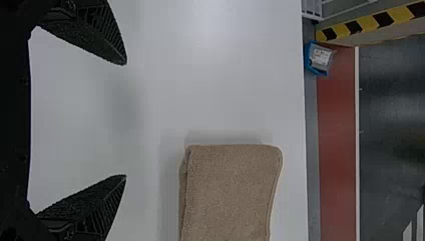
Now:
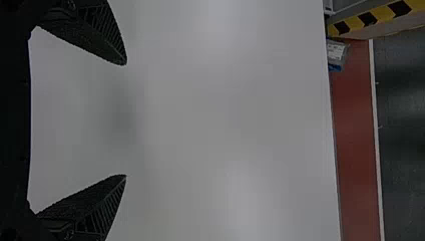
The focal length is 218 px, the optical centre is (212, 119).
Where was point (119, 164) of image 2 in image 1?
[89, 161]
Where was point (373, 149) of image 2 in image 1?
[353, 152]
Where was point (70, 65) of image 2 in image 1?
[42, 65]
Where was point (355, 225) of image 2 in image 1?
[332, 225]
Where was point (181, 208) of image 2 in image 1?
[150, 205]
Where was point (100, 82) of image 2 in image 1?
[73, 83]
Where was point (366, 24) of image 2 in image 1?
[352, 32]
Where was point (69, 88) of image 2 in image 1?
[41, 88]
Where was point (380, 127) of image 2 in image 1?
[361, 131]
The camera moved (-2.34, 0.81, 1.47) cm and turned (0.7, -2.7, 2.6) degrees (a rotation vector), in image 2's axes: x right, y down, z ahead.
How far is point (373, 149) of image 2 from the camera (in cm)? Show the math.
Same point in image 1: (353, 152)
Lens distortion: small
Without the rotation = (353, 152) rotated by (-0.7, 2.7, -2.6) degrees = (370, 149)
Parallax in x = 370 - 373 = -3 px, too small to triangulate
Estimated depth: about 248.2 cm
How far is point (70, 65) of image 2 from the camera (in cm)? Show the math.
Same point in image 1: (42, 65)
Lens distortion: small
Without the rotation = (42, 65) rotated by (-0.7, 2.7, -2.6) degrees = (56, 77)
Parallax in x = 56 - 70 = -14 px
Pixels from centre = 56 - 212 = -156 px
Depth = (focal length * move right - pixels from centre * move ahead) / parallax = (218 * (-2.34) - (-156) * 1.47) / (-14) = (-510.12 - (-229.32)) / (-14) = -280.8 / (-14) = 20.1 cm
